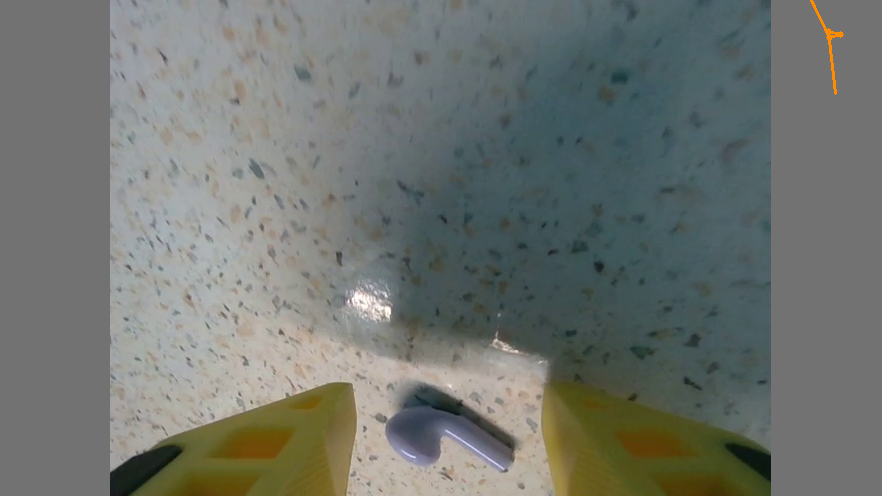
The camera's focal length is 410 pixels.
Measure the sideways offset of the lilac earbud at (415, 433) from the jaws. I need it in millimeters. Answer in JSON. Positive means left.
{"left_mm": 8}
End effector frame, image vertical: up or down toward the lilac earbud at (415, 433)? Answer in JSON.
{"result": "down"}
